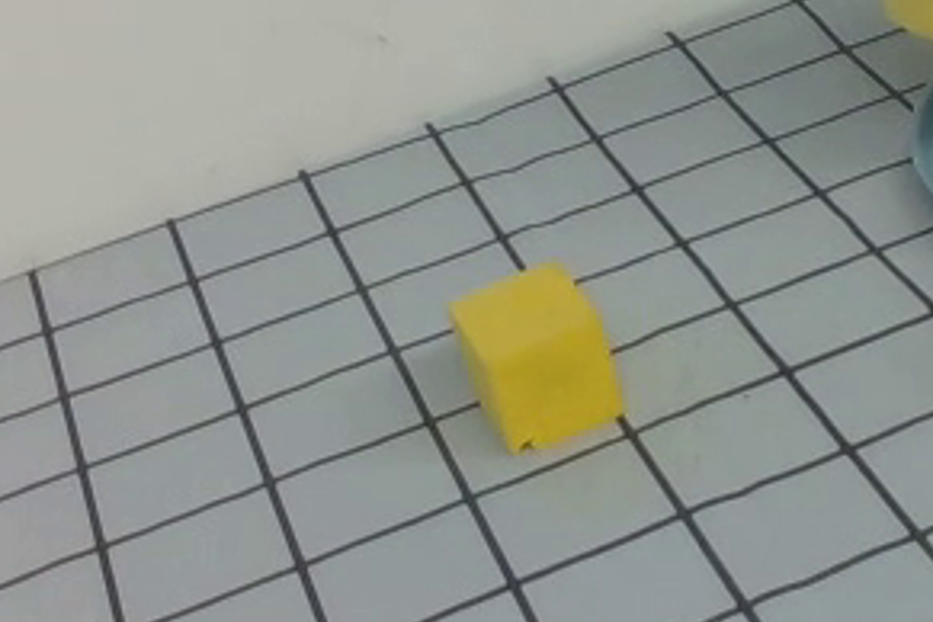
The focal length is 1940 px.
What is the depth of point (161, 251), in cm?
66.3
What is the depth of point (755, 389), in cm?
55.0
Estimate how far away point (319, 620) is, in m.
0.502
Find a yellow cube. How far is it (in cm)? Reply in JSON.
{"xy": [530, 328], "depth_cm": 52.9}
